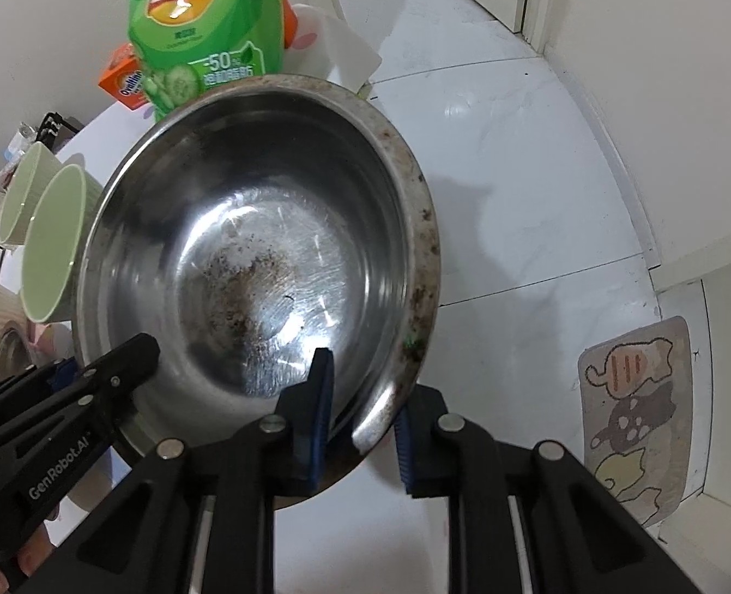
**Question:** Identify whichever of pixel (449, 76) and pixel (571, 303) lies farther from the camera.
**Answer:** pixel (449, 76)

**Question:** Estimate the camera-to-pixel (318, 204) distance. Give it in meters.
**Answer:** 0.150

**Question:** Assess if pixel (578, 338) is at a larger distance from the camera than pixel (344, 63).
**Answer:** yes

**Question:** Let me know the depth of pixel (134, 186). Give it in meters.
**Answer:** 0.143

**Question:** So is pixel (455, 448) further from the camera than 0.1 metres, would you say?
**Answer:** no

